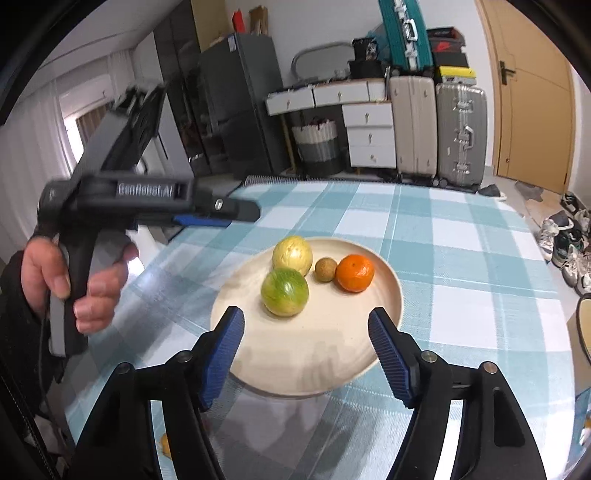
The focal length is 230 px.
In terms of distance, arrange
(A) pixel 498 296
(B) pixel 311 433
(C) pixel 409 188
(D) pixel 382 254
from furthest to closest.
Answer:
(C) pixel 409 188 → (D) pixel 382 254 → (A) pixel 498 296 → (B) pixel 311 433

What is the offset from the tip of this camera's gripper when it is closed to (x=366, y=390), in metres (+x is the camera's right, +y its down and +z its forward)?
(0.052, 0.082, 0.039)

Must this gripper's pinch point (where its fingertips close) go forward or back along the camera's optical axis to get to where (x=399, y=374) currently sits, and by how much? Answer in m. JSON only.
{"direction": "back", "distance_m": 0.055}

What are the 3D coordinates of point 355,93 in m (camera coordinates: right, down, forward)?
(0.359, -1.196, 1.331)

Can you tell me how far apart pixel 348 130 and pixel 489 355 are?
176.8 cm

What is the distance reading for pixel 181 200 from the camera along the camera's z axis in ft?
0.380

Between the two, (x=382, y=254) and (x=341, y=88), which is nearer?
(x=382, y=254)

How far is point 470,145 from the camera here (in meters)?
1.114

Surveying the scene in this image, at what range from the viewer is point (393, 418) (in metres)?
0.142

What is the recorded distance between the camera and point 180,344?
239mm

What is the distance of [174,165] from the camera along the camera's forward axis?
3015mm

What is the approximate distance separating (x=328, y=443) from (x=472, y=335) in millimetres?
174

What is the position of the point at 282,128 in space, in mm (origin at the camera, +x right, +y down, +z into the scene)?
(-250, -1326, 2093)

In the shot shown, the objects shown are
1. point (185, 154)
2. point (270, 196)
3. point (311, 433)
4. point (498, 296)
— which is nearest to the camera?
point (311, 433)

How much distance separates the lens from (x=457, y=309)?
0.206 meters

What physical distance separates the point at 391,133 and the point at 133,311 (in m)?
1.741

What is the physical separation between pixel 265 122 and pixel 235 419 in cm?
230.2

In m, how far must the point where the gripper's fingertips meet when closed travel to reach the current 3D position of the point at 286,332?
0.113

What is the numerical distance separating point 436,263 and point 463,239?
0.082 meters

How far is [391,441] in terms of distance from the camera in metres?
0.126

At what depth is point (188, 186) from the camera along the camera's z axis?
0.381 ft

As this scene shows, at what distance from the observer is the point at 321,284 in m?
0.274

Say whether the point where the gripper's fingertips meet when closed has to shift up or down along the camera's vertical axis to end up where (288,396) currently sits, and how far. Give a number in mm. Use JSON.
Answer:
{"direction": "down", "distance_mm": 80}

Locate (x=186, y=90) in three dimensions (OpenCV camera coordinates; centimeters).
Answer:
(-159.1, -219.7, 209.6)

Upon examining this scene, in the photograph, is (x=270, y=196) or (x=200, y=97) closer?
(x=270, y=196)

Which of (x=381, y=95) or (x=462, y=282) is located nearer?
(x=462, y=282)

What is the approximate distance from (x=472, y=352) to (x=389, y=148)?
166.6 cm
